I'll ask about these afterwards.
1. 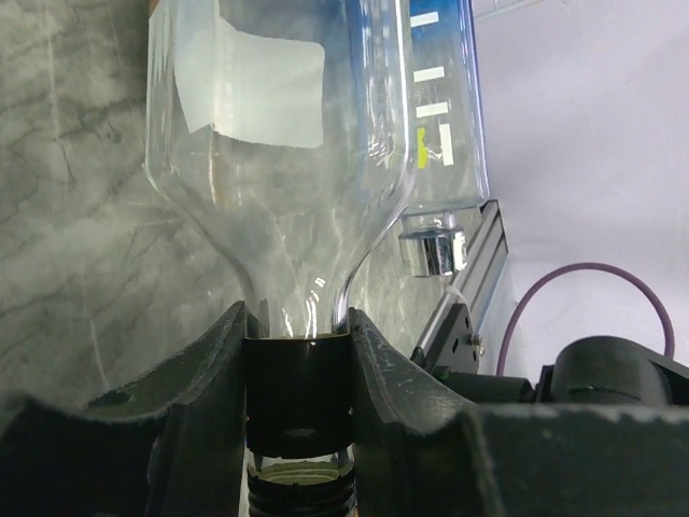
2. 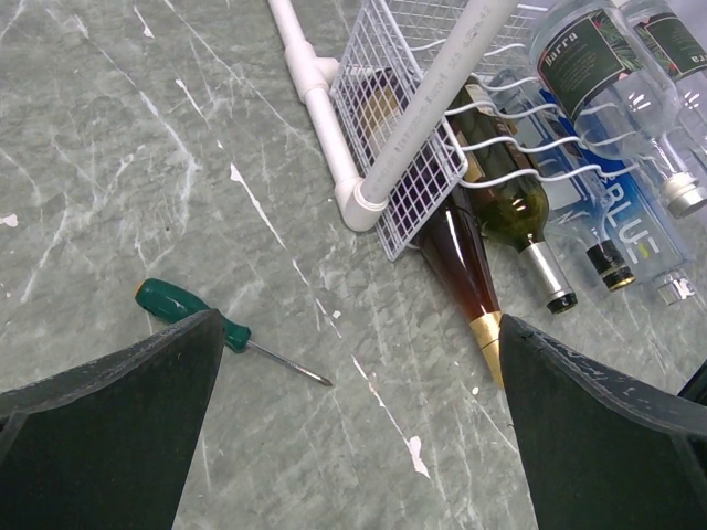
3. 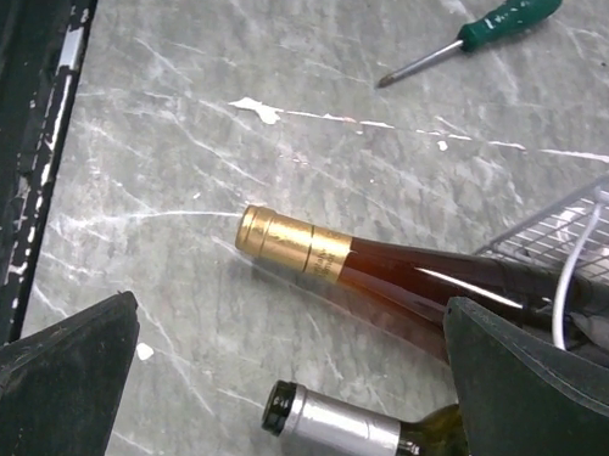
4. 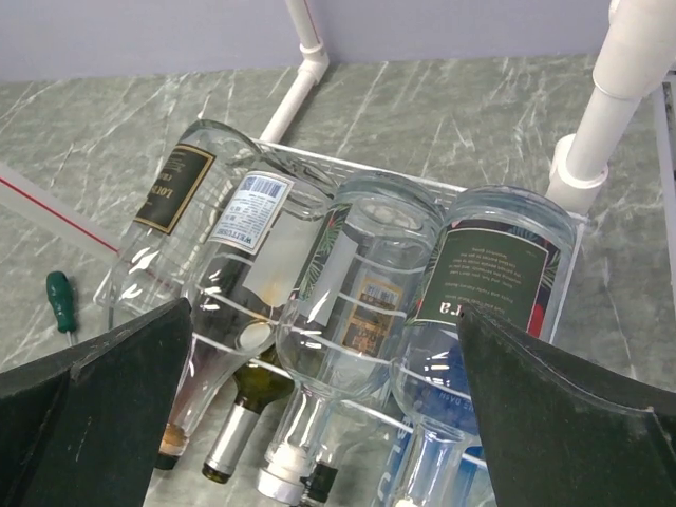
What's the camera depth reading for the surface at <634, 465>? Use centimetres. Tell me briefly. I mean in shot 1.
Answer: The depth is 3.3 cm.
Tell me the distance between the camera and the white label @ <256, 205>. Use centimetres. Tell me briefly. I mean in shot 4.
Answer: About 35.9 cm from the camera.
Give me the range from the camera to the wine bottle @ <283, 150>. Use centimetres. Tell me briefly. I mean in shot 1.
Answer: 11.4 cm from the camera.
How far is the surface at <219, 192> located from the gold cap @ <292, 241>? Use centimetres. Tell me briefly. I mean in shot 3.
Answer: About 7.9 cm apart.
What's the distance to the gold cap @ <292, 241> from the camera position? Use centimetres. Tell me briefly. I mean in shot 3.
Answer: Somewhere near 29.5 cm.
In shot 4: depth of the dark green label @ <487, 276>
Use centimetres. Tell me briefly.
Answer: 27.9 cm from the camera.
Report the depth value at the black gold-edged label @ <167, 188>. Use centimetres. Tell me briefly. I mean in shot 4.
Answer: About 39.1 cm from the camera.
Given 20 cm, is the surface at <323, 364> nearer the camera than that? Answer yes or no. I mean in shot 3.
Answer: no
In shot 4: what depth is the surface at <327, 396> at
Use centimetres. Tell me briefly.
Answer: Somewhere near 32.9 cm.
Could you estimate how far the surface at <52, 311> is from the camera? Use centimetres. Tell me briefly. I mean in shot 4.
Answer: The depth is 60.7 cm.
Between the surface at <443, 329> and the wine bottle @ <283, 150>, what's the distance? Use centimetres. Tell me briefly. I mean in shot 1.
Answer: About 28.1 cm.
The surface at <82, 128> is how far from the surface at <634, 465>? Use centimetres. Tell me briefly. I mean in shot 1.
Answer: About 15.0 cm apart.
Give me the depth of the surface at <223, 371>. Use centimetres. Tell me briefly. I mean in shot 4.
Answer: Around 36.0 cm.
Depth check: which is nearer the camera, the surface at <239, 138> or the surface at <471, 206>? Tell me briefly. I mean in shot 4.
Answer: Looks like the surface at <471, 206>.
